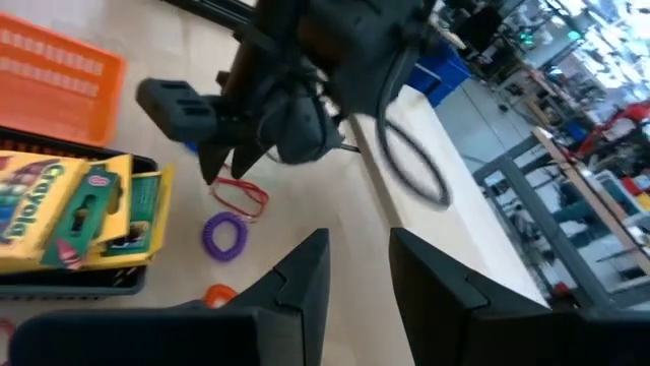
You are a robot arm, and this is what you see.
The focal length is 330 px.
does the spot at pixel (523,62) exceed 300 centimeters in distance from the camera yes
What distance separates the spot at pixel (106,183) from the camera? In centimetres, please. about 22.4 centimeters
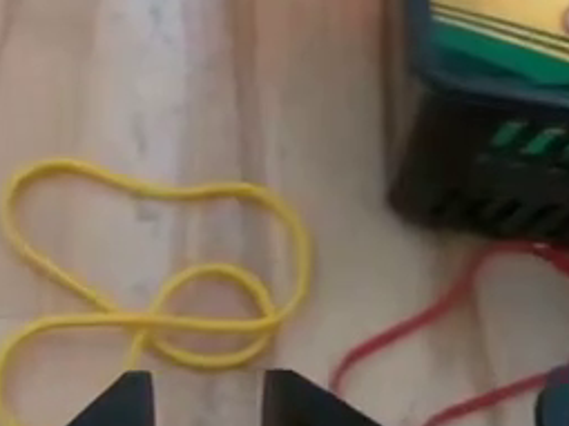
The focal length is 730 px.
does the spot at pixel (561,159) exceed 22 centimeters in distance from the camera no
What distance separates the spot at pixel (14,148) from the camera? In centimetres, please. about 16.9 centimeters
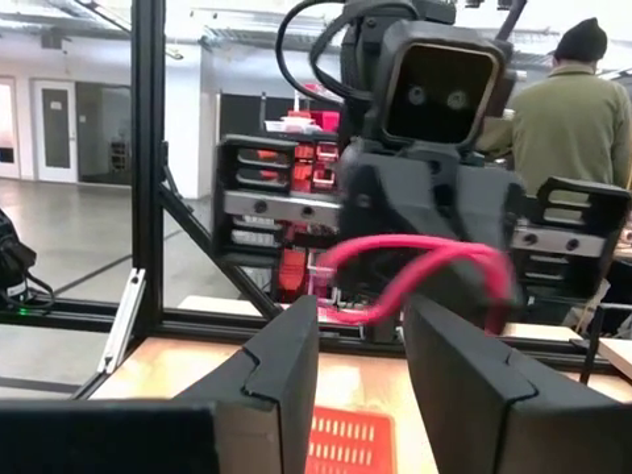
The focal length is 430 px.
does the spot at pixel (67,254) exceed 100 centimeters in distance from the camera yes
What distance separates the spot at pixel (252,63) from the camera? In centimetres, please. about 450.4 centimeters
